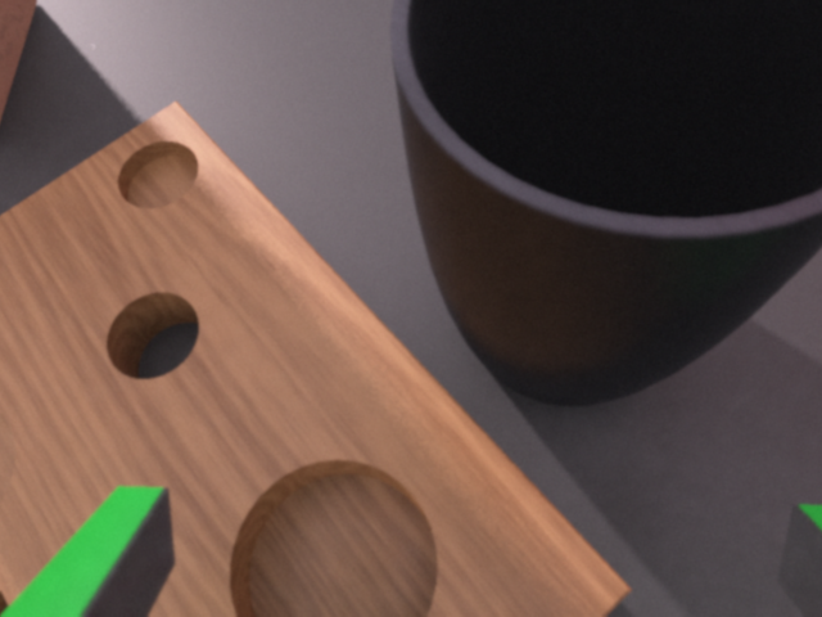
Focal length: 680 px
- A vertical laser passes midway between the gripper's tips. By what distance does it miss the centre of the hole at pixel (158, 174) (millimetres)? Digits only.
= 115
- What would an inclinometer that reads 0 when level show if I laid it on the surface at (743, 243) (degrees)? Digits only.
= 90
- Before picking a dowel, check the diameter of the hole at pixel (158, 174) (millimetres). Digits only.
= 20
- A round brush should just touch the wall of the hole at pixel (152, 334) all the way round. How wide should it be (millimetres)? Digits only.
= 21
